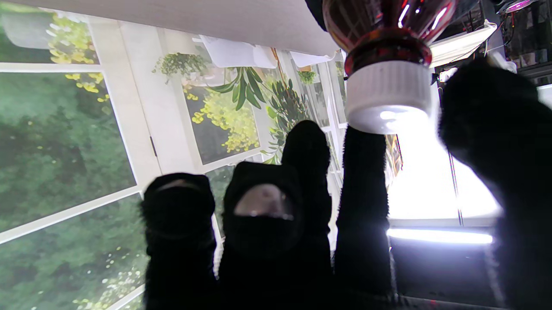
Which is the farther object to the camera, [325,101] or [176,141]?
[325,101]

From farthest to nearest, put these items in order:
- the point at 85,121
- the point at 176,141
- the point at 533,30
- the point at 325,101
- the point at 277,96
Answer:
the point at 533,30 > the point at 325,101 > the point at 277,96 > the point at 176,141 > the point at 85,121

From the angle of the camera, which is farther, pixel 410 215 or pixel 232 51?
pixel 410 215

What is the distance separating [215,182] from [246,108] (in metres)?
0.22

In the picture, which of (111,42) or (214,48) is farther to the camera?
(214,48)

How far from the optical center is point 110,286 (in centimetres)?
37.3

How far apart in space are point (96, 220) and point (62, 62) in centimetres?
24.2

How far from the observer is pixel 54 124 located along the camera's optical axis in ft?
1.09

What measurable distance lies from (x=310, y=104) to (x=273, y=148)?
41.3 centimetres

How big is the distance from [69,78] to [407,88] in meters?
0.46

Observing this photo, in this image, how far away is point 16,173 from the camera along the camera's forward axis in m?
0.30

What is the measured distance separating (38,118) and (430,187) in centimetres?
363.7

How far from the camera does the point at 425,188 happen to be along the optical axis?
3120mm

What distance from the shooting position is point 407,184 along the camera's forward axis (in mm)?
3213

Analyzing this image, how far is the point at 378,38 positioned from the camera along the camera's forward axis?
87mm

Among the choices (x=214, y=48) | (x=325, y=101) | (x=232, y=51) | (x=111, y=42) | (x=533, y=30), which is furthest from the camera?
(x=533, y=30)

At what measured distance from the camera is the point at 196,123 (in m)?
0.52

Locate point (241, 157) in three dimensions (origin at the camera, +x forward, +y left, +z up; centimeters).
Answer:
(62.8, 10.7, -1.2)

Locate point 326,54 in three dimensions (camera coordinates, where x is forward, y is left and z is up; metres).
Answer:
(1.028, -0.193, 0.430)

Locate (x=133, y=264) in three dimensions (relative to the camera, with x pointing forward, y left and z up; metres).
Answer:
(0.402, 0.255, -0.192)

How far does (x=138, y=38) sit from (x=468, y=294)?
3.54 metres

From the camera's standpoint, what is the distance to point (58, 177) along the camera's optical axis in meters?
0.33

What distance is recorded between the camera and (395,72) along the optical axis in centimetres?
8.2
